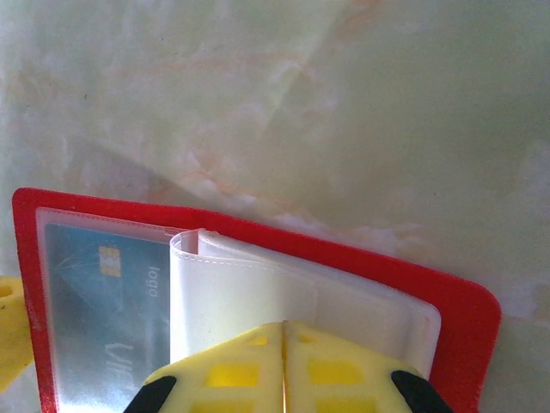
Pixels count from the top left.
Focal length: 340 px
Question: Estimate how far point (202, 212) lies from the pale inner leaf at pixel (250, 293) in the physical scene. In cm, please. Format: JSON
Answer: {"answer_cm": 3.2}

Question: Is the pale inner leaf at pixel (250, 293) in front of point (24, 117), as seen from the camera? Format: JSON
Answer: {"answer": true}

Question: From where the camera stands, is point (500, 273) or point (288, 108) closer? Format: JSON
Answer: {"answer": "point (500, 273)"}

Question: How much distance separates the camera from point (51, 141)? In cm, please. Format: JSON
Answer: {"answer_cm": 16.0}

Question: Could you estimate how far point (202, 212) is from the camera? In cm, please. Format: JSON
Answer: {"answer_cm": 11.0}

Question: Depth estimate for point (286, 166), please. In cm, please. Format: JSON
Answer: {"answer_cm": 9.5}

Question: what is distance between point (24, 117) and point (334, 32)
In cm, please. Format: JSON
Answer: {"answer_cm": 16.9}

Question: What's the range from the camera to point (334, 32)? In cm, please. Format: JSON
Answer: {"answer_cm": 8.3}

